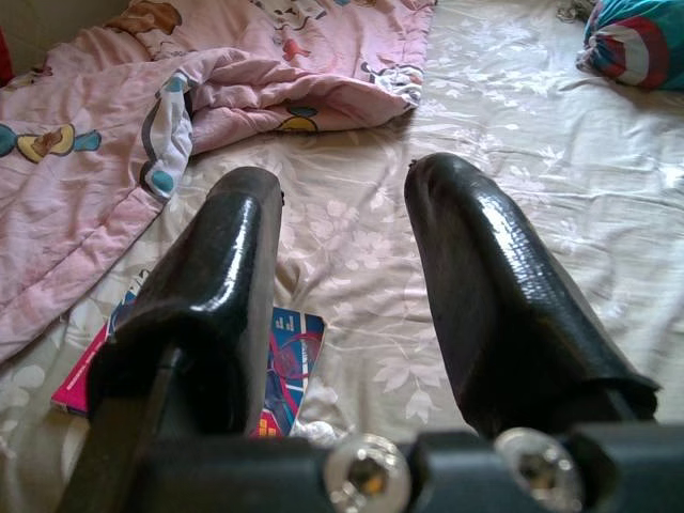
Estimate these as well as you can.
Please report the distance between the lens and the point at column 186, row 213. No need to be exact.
About 54 cm from the camera.
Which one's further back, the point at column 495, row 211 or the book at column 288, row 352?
The book at column 288, row 352.
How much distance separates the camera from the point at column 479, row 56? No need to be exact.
It's about 91 cm away.
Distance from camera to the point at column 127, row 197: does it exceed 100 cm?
no
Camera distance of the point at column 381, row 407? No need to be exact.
I'd say 40 cm.
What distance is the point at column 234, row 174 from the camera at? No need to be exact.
I'd say 9 cm.
